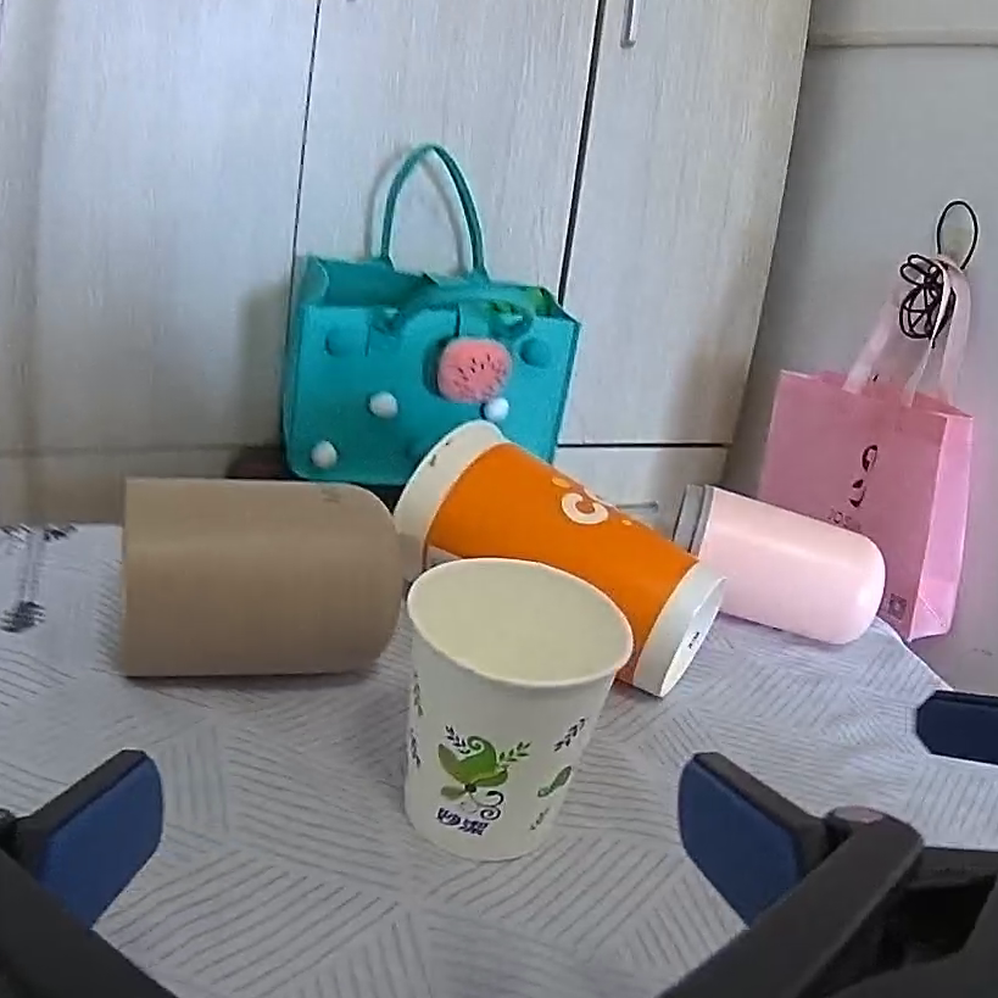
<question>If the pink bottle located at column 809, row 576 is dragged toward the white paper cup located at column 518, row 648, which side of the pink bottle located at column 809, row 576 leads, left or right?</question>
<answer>left</answer>
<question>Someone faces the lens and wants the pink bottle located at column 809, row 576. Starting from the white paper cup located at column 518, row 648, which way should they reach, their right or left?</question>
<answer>left</answer>
